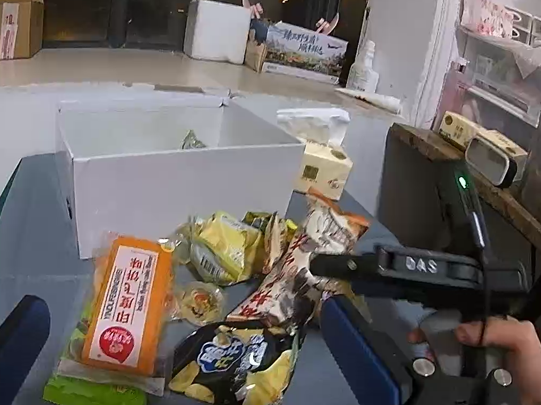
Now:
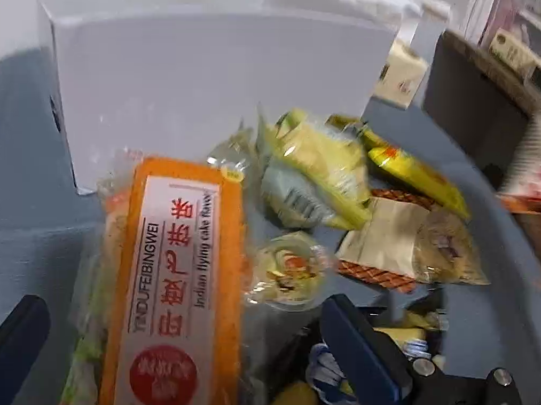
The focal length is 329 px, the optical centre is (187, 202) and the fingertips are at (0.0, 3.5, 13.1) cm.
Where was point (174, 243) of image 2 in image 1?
[129, 279]
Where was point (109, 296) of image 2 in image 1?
[92, 304]
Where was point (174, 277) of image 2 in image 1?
[127, 295]
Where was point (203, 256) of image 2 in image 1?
[144, 287]
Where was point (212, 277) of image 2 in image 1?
[147, 297]
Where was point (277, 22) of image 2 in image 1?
[218, 154]
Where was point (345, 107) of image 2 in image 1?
[264, 205]
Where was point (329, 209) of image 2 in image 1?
[222, 268]
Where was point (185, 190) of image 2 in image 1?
[139, 254]
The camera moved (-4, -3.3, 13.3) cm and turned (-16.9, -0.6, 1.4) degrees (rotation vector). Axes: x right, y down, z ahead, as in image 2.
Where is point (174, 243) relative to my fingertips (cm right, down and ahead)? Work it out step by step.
Same point in image 1: (129, 279)
Lens distortion: small
Corrected for the turn = (129, 279) rotated by (16.9, 0.6, -1.4) degrees = (135, 182)
Disparity in y = 182 - 243 = -61 px
Pixels from centre = 182 - 202 = -20 px
Depth = (focal length × move down - pixels from centre × move ahead) / disparity = (329 × (-3.3) - (-20) × 13.3) / (-61) = (-1085.7 - (-266)) / (-61) = -819.7 / (-61) = 13.4 cm
Right of the camera = (x - centre x) × depth / focal length = (174 - 187) × 13.4 / 329 = -0.5 cm
Down from the camera = (y - centre y) × depth / focal length = (243 - 202) × 13.4 / 329 = 1.7 cm
From the fingertips = (right, down, depth) - fingertips = (-0.5, 1.7, 13.4) - (0.0, 3.5, 13.1) = (-0.5, -1.8, 0.3) cm
If I closed now, would that point be between the fingertips? maybe
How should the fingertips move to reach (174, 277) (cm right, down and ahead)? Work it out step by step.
Same point in image 1: (127, 295)
Lens distortion: small
Corrected for the turn = (127, 295) rotated by (16.9, 0.6, -1.4) degrees = (134, 197)
Disparity in y = 197 - 277 = -80 px
Pixels from centre = 197 - 202 = -5 px
Depth = (focal length × move down - pixels from centre × move ahead) / disparity = (329 × (-3.3) - (-5) × 13.3) / (-80) = (-1085.7 - (-66.5)) / (-80) = -1019.2 / (-80) = 12.7 cm
Right of the camera = (x - centre x) × depth / focal length = (174 - 187) × 12.7 / 329 = -0.5 cm
Down from the camera = (y - centre y) × depth / focal length = (277 - 202) × 12.7 / 329 = 2.9 cm
From the fingertips = (right, down, depth) - fingertips = (-0.5, 2.9, 12.7) - (0.0, 3.5, 13.1) = (-0.5, -0.6, -0.4) cm
If I closed now, would that point be between the fingertips? yes
